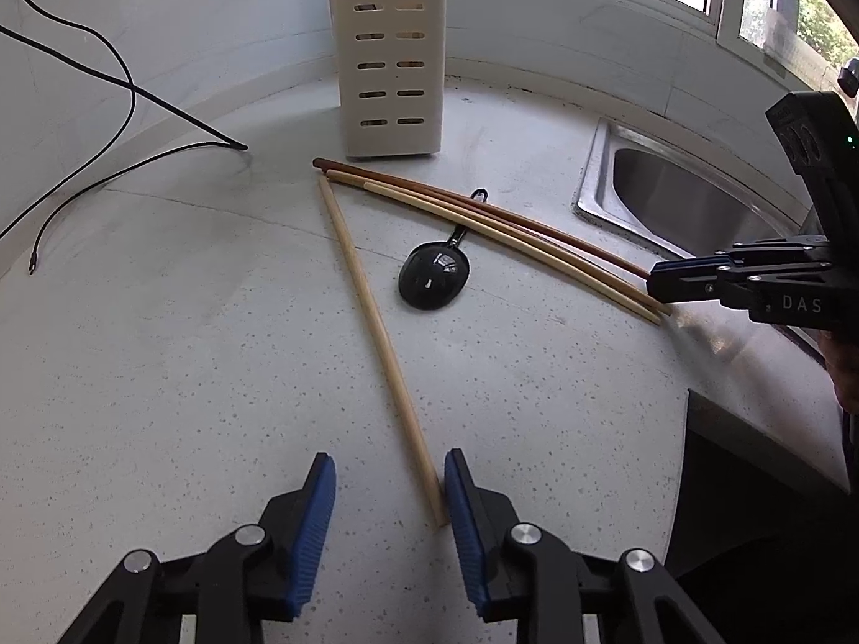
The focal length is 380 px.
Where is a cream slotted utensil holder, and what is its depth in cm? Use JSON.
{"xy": [392, 63], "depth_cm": 20.0}
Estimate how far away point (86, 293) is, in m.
0.194
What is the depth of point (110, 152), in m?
0.297
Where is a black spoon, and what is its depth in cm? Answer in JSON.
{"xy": [434, 271], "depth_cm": 17.0}
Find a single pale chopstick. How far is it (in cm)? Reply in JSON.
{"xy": [374, 323], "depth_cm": 16.5}
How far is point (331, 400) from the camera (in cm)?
14.7
